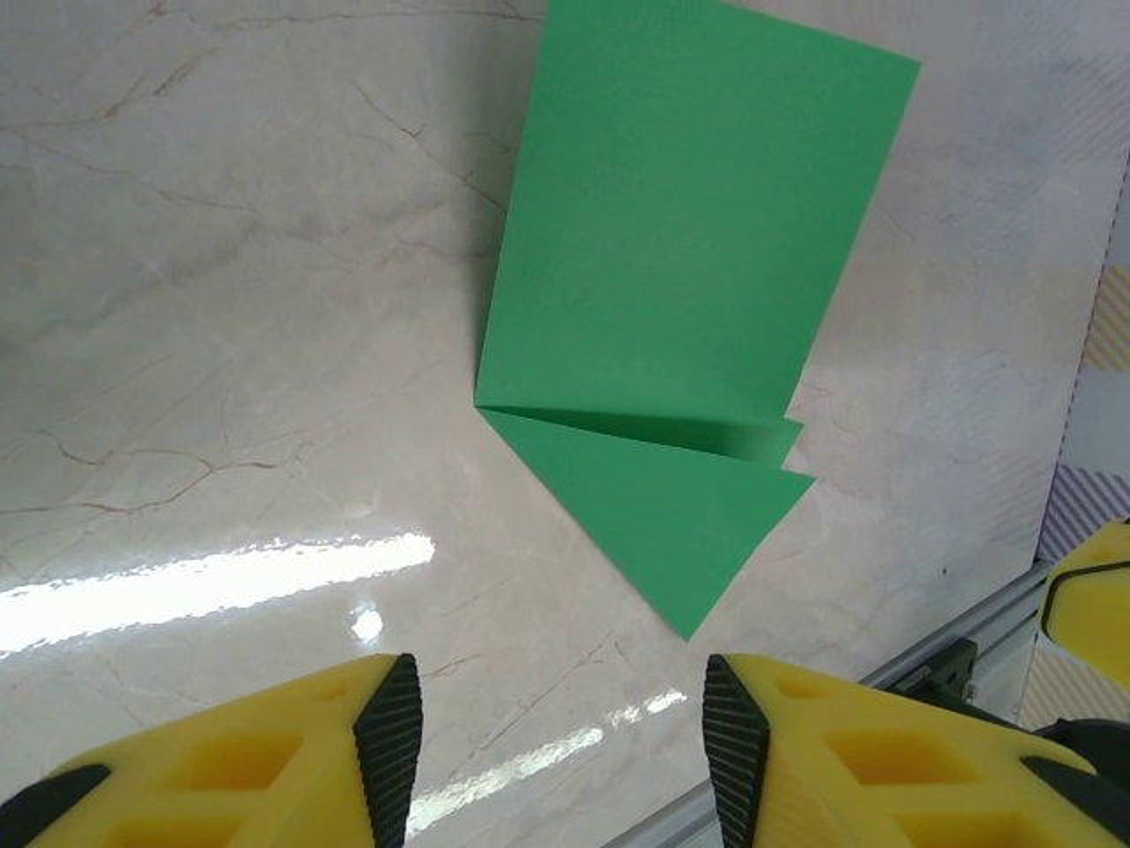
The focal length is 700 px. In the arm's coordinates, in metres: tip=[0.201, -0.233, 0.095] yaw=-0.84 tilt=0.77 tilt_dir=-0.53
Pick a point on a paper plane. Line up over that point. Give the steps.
Paper plane: at (680, 281)
Spot straight below the gripper: (308, 527)
Error right in the picture ≈ 0.086 m
Error up in the picture ≈ 0.049 m
Picture right, in the arm's axes = (cos(yaw), sin(yaw)) = (cos(-0.84), sin(-0.84)) = (0.667, -0.745)
Picture up, in the arm's axes = (-sin(yaw), cos(yaw)) = (0.745, 0.667)
Move = error right × picture right + error up × picture up = 0.086 × (0.667, -0.745) + 0.049 × (0.745, 0.667) = (0.094, -0.031) m
Goal = tip + move = (0.201, -0.233) + (0.094, -0.031) = (0.295, -0.264) m
Length of the move = √(0.094² + (-0.031)²) = 0.099 m
Lined up before moving (within 0.02 m)? 0.099 ≥ 0.02, so no
